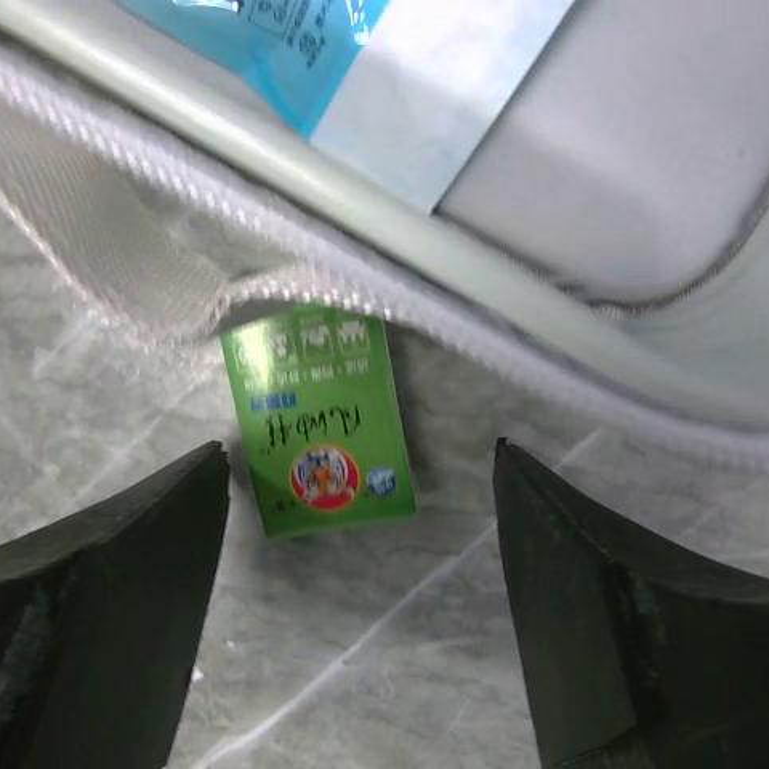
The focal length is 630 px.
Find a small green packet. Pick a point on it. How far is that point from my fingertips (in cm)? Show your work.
Where the fingertips would meet: pixel (359, 459), depth: about 14.9 cm
Small green packet: pixel (311, 380), depth: about 13.2 cm
Forward = object depth - fingertip depth = 13.2 - 14.9 = -1.7 cm
Right of the fingertips: about -0.9 cm
Down from the fingertips: about -1.9 cm
Total distance = sqrt(forward^2 + right^2 + down^2) = sqrt((-1.7)^2 + (-0.9)^2 + (-1.9)^2) = 2.7 cm
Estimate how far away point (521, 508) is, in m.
0.120
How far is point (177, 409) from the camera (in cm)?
15.4
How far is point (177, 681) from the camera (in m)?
0.113
